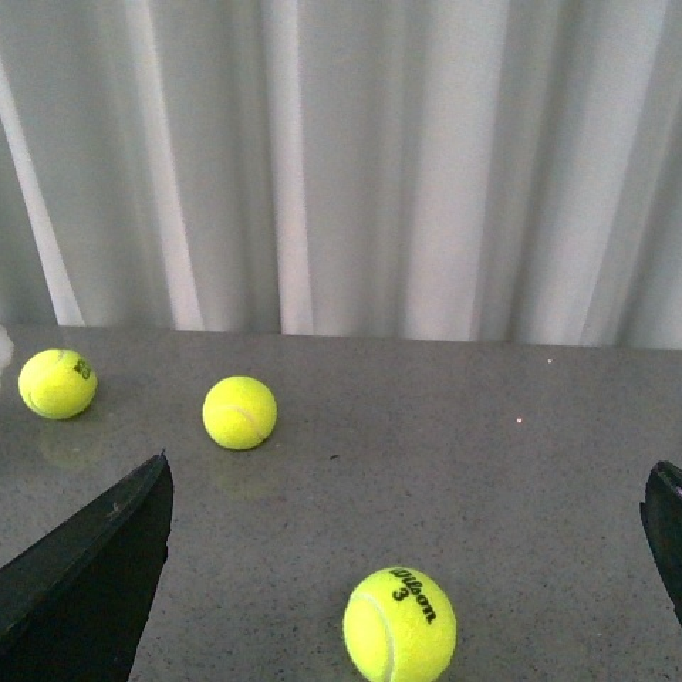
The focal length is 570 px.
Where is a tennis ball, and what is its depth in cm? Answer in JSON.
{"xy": [398, 621], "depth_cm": 31.5}
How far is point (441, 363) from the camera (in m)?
0.67
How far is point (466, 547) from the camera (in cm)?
43.4
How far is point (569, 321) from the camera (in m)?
0.70
